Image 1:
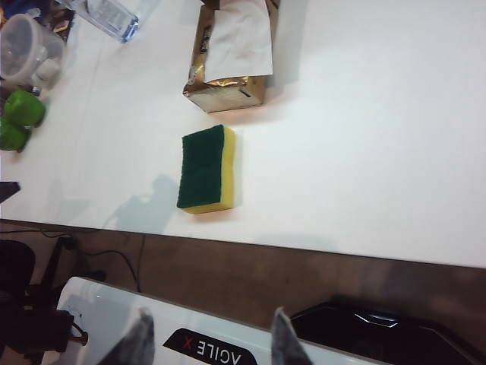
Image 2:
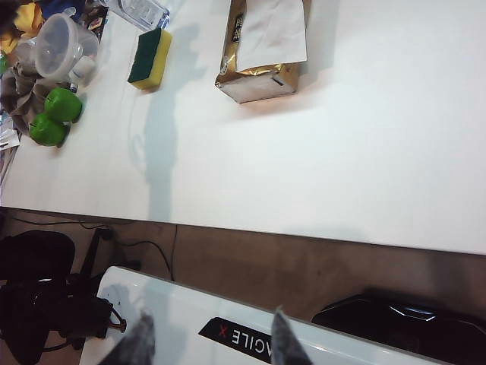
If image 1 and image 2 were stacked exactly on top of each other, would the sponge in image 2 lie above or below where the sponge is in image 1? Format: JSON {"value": "above"}
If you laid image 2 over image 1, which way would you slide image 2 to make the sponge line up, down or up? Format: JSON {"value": "down"}
